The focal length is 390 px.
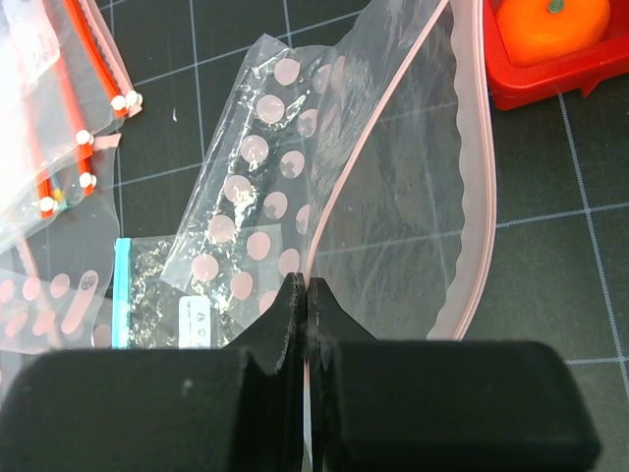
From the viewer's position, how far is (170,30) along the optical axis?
41.3 centimetres

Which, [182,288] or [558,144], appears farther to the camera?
[182,288]

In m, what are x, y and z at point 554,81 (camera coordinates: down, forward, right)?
(-0.095, 0.230, 0.144)

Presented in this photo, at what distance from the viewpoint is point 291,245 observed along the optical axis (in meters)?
0.35

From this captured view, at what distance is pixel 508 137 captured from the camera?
30.7 cm

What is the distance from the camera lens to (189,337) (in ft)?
1.21

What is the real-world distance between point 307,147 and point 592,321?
265 mm

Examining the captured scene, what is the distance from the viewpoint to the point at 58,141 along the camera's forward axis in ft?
1.40

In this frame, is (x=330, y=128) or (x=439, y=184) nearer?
(x=439, y=184)

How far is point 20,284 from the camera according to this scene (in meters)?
0.43

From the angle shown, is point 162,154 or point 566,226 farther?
point 162,154

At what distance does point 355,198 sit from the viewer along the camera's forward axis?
33.4 centimetres

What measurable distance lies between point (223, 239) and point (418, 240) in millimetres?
180

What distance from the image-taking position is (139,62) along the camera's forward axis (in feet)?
1.38

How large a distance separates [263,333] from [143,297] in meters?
0.34

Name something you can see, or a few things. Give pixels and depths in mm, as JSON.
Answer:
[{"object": "teal strip", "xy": [120, 295], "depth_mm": 388}, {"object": "zip-top bag", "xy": [393, 196], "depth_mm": 325}]

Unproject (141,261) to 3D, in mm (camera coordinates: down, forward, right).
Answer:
(23, 391, -178)

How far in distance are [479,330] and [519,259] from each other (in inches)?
2.50
